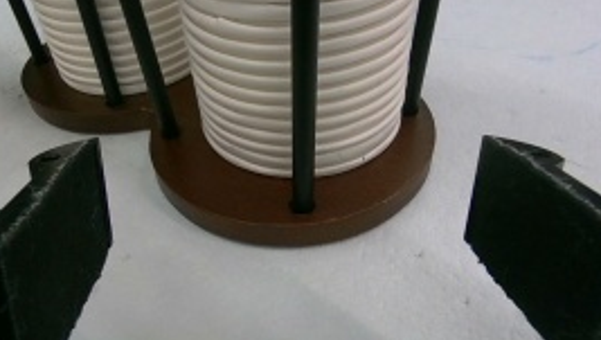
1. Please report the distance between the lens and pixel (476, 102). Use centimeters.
21.7
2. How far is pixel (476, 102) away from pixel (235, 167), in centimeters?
11.0
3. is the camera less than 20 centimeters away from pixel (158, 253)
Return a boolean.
True
